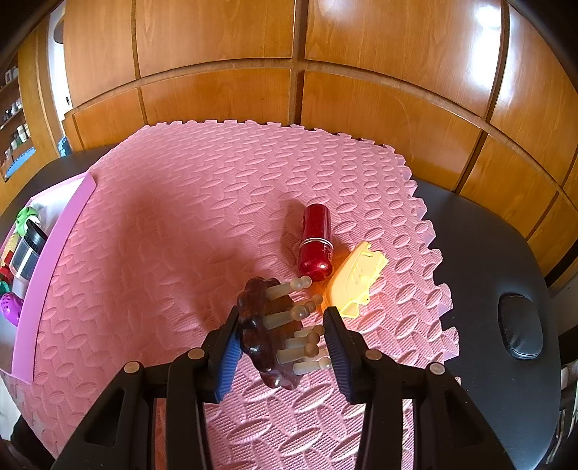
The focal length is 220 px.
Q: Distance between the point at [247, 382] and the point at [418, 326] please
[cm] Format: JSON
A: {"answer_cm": 13.9}
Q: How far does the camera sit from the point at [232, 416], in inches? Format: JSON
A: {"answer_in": 4.3}
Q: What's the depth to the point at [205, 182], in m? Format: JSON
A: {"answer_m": 0.251}
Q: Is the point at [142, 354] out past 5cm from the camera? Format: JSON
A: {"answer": true}
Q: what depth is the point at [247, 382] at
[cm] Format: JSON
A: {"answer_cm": 12.4}
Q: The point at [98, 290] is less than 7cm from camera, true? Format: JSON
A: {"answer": false}
